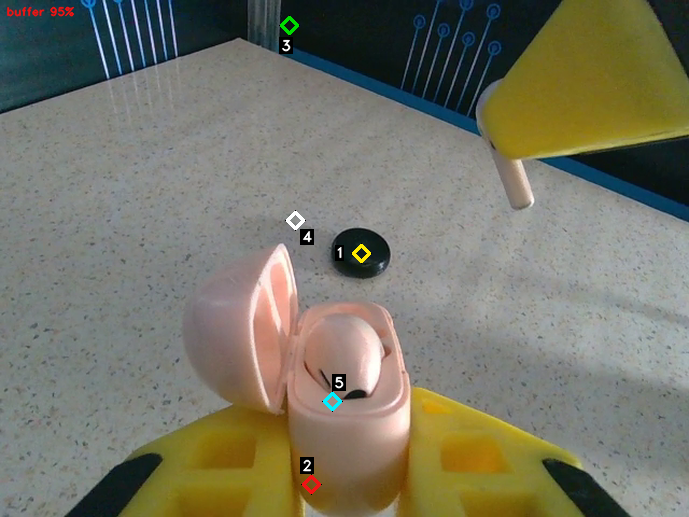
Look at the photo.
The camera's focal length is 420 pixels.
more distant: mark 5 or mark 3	Mark 3
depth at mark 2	65 mm
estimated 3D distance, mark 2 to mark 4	327 mm
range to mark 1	338 mm
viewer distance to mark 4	382 mm
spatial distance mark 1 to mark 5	277 mm
